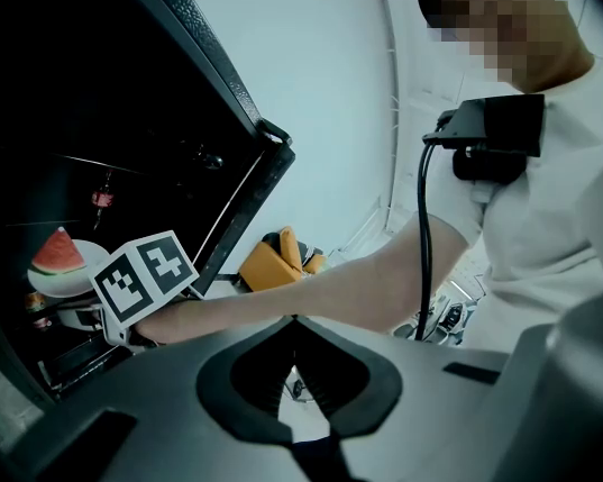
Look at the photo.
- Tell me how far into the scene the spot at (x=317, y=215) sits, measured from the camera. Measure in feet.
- approximately 6.3 ft
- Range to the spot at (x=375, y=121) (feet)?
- approximately 4.9 ft
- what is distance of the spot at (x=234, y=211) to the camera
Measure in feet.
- approximately 1.0 ft
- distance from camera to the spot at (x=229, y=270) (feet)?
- approximately 4.8 ft
